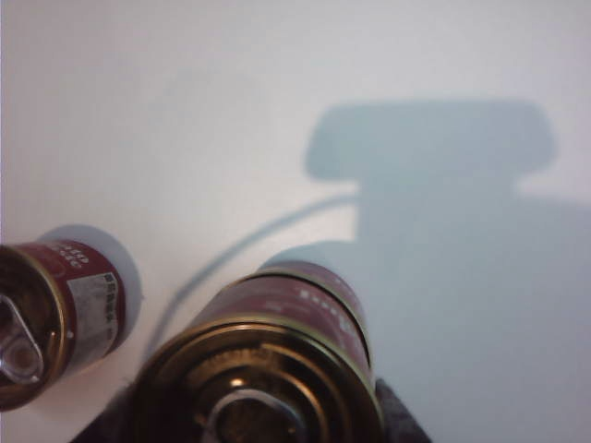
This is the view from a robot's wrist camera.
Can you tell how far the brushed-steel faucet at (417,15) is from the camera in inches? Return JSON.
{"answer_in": null}
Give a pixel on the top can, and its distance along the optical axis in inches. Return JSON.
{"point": [269, 365], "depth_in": 3.4}
